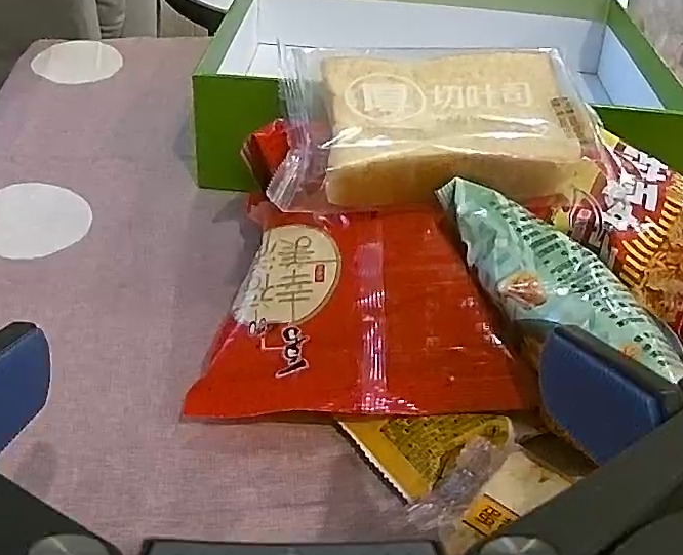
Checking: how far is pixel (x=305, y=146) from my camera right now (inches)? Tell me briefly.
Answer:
Close to 12.1in.
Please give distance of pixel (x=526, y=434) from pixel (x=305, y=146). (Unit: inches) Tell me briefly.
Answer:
Around 5.6in, point to point.
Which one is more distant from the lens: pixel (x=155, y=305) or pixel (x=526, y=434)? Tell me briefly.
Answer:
Pixel (x=155, y=305).
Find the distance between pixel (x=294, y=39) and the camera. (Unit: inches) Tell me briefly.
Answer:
Around 21.6in.
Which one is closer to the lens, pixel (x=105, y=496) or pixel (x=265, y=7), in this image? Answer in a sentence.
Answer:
Pretty sure it's pixel (x=105, y=496).
